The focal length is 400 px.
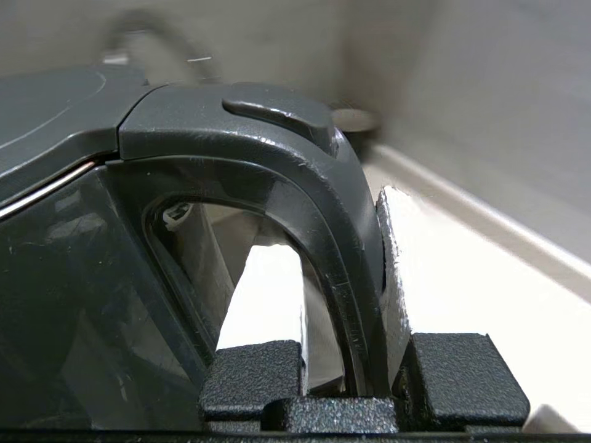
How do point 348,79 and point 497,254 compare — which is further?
point 348,79

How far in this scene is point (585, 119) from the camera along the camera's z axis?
1.545 feet

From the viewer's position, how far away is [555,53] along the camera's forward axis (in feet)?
1.54

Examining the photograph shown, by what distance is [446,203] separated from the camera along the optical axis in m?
0.68

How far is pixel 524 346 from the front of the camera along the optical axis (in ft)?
1.61

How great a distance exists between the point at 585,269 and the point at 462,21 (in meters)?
0.38

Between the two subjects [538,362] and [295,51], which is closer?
[538,362]

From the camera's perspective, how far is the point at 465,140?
619 mm

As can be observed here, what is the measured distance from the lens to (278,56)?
0.70 meters

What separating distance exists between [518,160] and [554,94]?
10.1cm

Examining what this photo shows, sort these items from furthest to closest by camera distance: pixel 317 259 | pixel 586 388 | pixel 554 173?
pixel 554 173 → pixel 586 388 → pixel 317 259

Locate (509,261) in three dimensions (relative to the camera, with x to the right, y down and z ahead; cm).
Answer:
(33.2, 6.2, 61.0)

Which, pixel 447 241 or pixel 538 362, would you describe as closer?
pixel 538 362

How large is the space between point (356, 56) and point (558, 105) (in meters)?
0.37

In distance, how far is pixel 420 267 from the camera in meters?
0.09

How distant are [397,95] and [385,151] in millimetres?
112

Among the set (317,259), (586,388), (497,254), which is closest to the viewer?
(317,259)

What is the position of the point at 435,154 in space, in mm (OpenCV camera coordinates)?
(239, -115, 678)

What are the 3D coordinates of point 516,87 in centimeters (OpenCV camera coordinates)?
(29.4, -17.8, 52.4)

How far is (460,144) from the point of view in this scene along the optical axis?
63.0 centimetres

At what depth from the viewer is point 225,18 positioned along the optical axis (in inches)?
23.87

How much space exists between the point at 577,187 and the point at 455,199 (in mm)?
186

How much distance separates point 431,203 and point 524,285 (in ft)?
0.67
